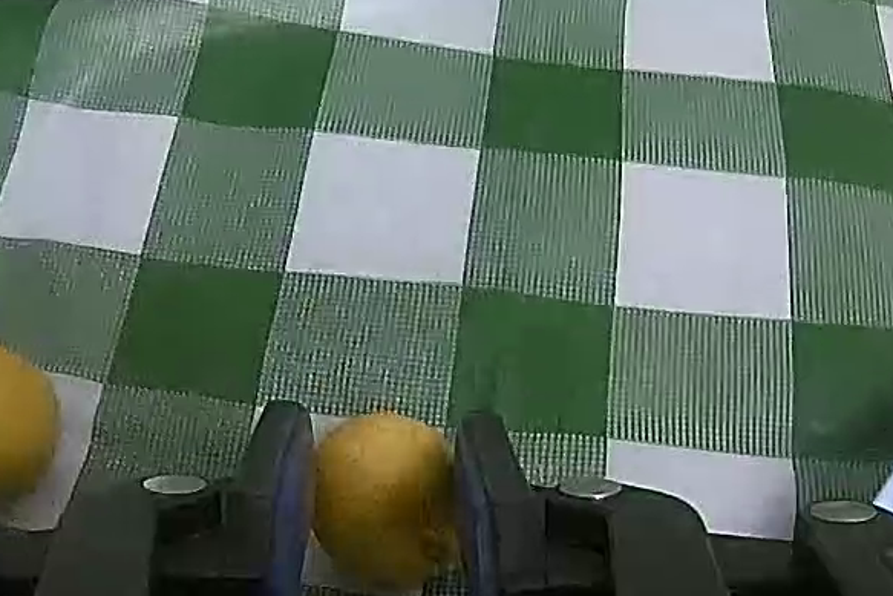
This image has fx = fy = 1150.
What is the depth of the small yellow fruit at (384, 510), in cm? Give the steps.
True size ≈ 2.2 cm
Edges: (384, 412), (384, 586)
Apparent size = 586 − 412 = 174 px
Depth = focal length × true size ÷ apparent size = 1150 × 2.2 ÷ 174 = 14.5 cm
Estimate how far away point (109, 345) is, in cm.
20.0
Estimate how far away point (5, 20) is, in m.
0.241
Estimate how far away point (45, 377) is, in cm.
18.4
